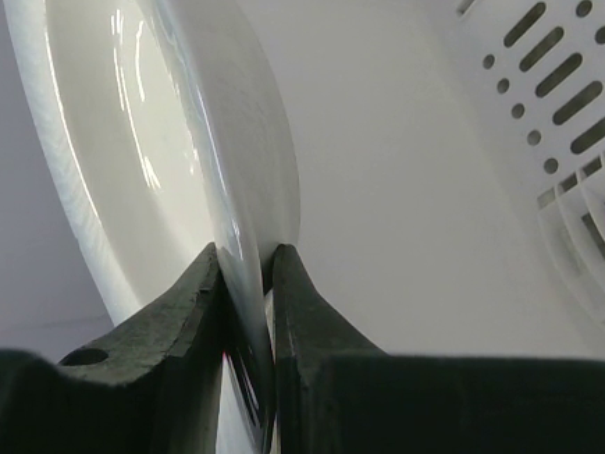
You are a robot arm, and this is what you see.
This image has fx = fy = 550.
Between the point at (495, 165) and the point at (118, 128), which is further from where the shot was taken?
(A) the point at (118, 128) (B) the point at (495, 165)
B

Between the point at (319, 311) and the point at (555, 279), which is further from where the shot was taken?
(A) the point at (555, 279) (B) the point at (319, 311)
A

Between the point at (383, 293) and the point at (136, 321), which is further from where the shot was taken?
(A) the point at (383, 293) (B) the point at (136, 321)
A

